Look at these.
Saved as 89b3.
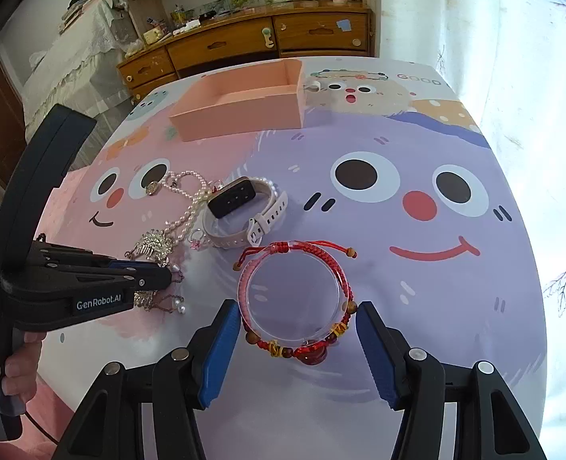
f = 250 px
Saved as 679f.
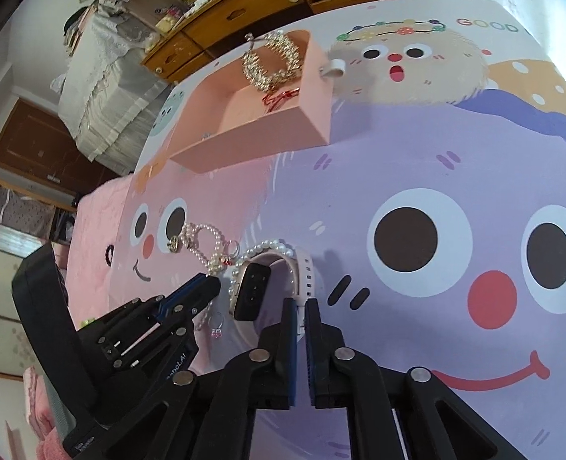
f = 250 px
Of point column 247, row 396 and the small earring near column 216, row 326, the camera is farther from the small earring near column 216, row 326.
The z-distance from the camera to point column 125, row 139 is 56 inches.
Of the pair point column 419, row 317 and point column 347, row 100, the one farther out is point column 347, row 100.
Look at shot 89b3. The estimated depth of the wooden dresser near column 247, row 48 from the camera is 31 inches.
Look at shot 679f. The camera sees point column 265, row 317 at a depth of 7 inches.
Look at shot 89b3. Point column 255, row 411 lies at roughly 5 inches from the camera.
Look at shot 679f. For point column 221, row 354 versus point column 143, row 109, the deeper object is point column 143, row 109.
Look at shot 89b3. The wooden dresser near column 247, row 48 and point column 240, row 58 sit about 2 inches from each other.
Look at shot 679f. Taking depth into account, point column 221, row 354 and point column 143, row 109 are 56 inches apart.
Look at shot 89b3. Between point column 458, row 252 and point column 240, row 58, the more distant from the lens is point column 240, row 58.
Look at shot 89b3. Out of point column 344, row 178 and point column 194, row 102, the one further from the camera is point column 194, row 102.
